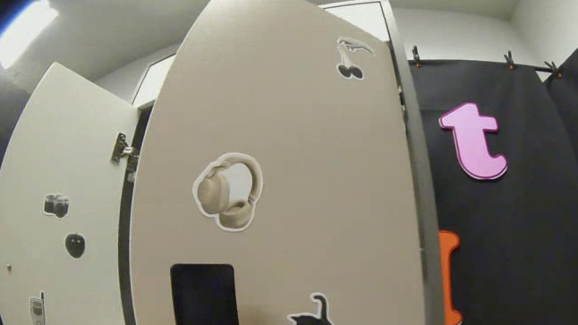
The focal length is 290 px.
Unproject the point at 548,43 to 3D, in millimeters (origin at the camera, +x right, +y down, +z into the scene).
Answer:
(1425, -967, 1035)

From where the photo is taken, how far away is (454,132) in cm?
77.9

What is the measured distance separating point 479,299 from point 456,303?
0.218 feet

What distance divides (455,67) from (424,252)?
946 mm

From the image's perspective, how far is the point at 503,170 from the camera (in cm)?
67.2

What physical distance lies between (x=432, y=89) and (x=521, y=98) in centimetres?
34.0

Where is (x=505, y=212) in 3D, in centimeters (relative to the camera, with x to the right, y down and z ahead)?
(60.0, 13.5, 61.9)

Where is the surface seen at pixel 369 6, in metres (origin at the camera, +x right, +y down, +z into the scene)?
(0.126, -0.354, 0.464)

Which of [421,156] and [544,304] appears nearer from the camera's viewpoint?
[421,156]

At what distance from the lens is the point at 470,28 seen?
4.681ft

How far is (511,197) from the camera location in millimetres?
629

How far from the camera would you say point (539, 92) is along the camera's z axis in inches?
28.93

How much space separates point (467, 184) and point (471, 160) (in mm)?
90

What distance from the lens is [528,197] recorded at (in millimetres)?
607

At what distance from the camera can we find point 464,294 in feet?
1.870

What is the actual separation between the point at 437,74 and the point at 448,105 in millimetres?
165

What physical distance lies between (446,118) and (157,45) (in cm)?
230.0

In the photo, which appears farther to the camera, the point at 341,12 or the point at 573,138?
the point at 573,138

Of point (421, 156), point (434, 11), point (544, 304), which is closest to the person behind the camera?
point (421, 156)

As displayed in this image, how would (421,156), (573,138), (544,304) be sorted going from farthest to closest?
(573,138), (544,304), (421,156)

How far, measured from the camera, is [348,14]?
46.5 cm

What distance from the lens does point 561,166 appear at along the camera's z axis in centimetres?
59.5
